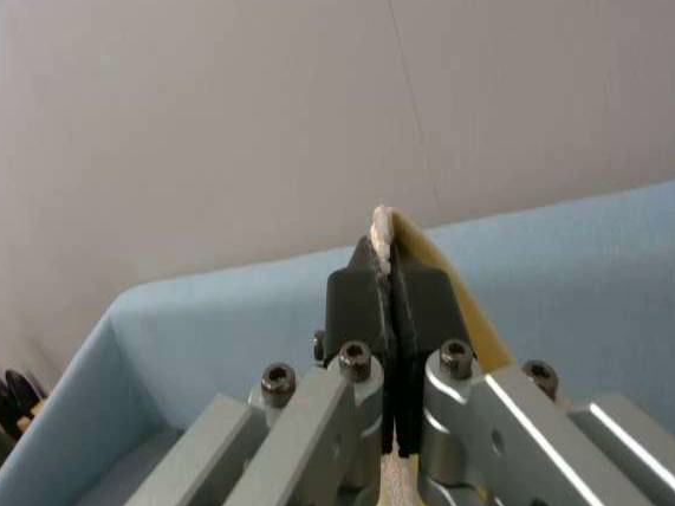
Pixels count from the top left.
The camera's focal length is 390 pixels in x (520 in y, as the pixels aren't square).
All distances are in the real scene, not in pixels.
<question>What distance separates the spot at pixel (661,401) from the spot at pixel (597,180)? Answer in a sentence.</question>
<answer>The segment joining the spot at pixel (661,401) and the spot at pixel (597,180) has a length of 21.7 cm.</answer>
<question>distance between the spot at pixel (532,221) and the spot at pixel (310,5)? Answer in a sentence.</question>
<answer>The spot at pixel (532,221) and the spot at pixel (310,5) sit about 42.0 cm from each other.</answer>
<question>How much is the distance from the spot at pixel (111,479) to the spot at pixel (132,128)? Answer in a sentence.</question>
<answer>The vector from the spot at pixel (111,479) to the spot at pixel (132,128) has a length of 81.5 cm.</answer>
